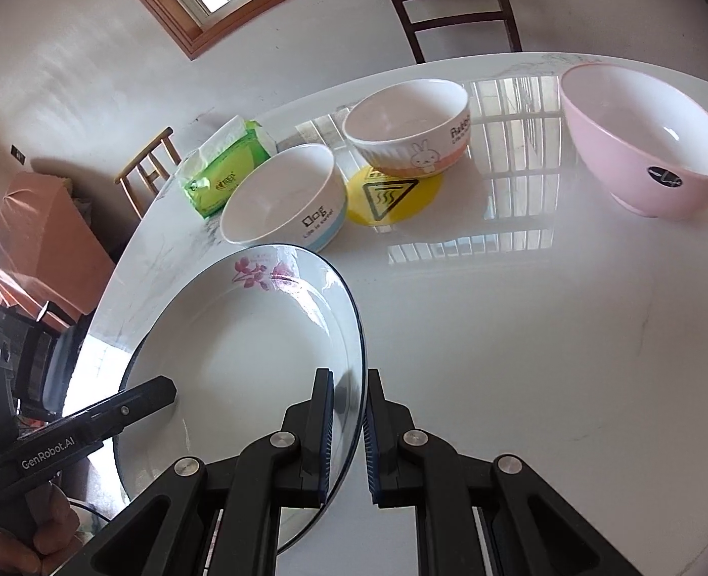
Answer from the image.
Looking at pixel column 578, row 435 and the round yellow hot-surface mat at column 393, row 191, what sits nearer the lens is pixel column 578, row 435.
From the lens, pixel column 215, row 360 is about 172 mm away.
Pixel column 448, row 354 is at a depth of 181 mm.
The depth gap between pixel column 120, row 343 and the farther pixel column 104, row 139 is 818 mm.
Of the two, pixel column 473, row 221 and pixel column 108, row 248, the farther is pixel column 108, row 248.
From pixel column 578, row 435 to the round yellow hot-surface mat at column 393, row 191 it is 242 mm.
